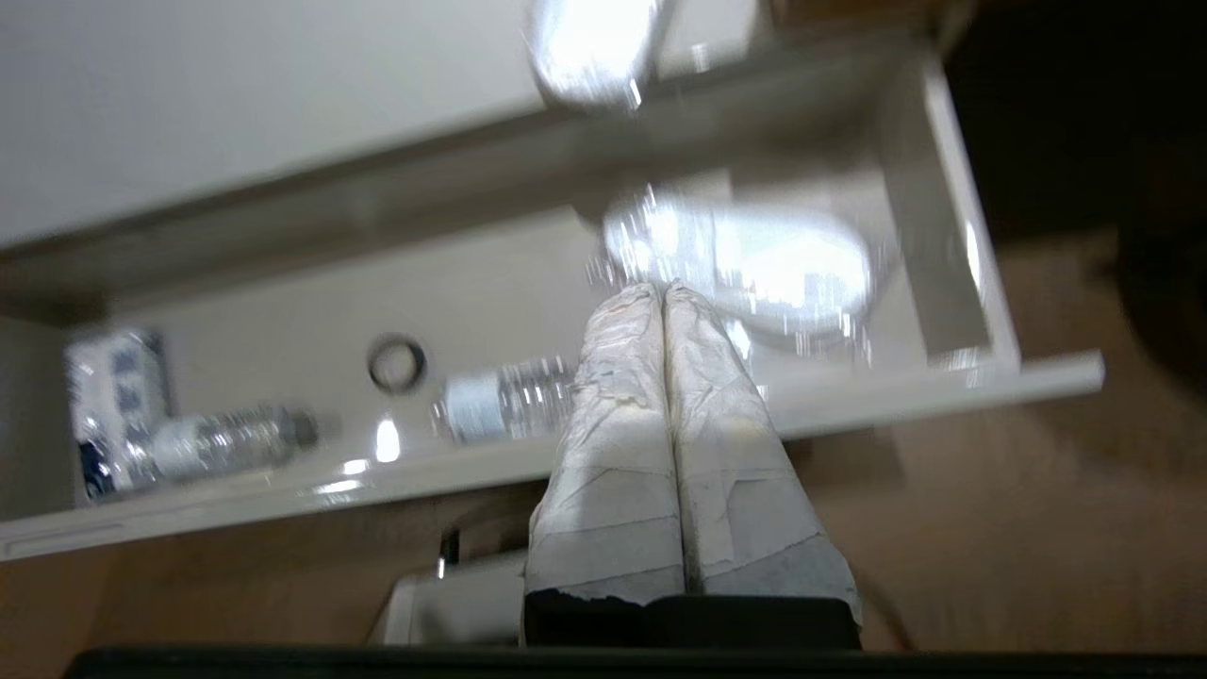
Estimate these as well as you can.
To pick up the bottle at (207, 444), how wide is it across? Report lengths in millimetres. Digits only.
66
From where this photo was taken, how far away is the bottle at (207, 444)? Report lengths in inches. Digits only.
27
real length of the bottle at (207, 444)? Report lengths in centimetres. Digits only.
20
